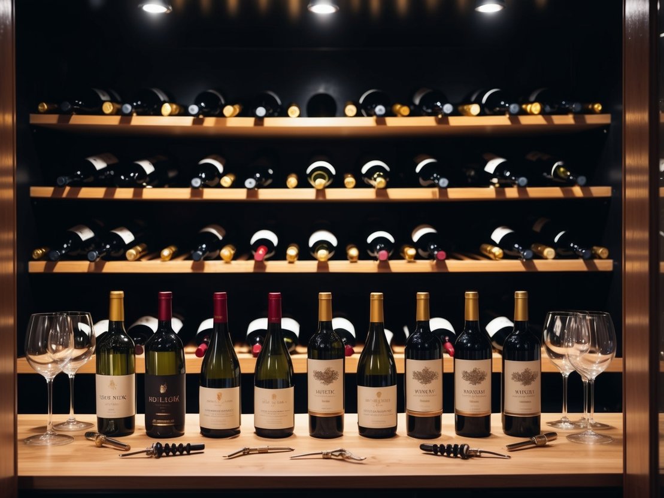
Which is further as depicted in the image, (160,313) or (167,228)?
(167,228)

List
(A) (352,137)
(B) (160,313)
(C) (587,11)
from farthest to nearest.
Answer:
(A) (352,137), (C) (587,11), (B) (160,313)

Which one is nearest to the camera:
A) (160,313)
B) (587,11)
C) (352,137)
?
(160,313)

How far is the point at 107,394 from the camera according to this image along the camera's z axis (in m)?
1.30

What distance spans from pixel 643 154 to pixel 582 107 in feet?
4.90

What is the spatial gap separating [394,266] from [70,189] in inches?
47.1

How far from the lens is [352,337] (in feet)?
7.73

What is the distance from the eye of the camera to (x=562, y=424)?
143 cm

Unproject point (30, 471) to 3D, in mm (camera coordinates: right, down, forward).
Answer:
(-526, 388, 1145)

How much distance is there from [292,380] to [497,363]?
1208mm

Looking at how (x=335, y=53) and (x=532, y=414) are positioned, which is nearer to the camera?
(x=532, y=414)

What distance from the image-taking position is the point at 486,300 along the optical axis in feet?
8.86

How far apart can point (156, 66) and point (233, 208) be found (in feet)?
2.12

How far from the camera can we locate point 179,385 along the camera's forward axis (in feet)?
4.26

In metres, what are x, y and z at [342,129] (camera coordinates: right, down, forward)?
(0.04, -0.43, 2.39)

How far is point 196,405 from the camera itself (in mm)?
2620

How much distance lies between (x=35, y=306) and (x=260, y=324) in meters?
0.89

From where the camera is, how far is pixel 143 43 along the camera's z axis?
2.56 m

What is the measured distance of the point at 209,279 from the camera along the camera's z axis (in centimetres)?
269

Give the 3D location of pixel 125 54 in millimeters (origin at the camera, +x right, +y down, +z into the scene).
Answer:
(-828, -779, 2640)

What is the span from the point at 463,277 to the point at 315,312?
0.62 m

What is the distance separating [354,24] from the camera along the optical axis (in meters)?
2.30

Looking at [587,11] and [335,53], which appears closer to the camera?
[587,11]
